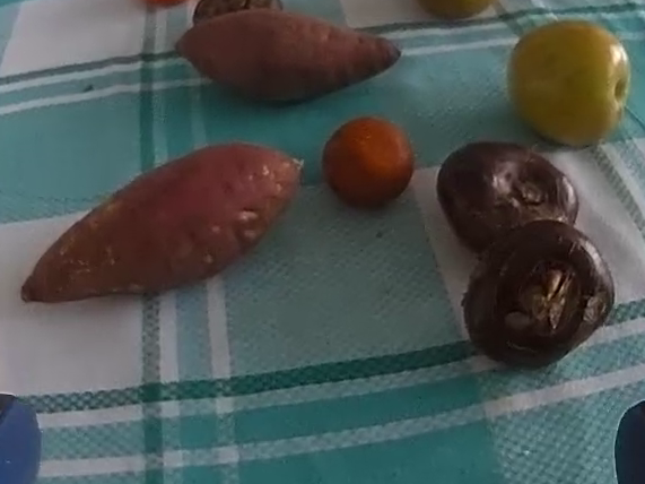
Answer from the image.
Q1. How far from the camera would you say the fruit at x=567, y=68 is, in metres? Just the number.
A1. 0.248

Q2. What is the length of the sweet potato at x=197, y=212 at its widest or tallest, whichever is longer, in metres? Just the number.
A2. 0.102

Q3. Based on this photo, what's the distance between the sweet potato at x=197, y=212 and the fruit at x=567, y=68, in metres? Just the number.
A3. 0.145

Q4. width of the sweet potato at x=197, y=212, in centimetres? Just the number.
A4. 3.7

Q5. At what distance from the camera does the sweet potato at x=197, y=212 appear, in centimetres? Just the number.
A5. 21.3

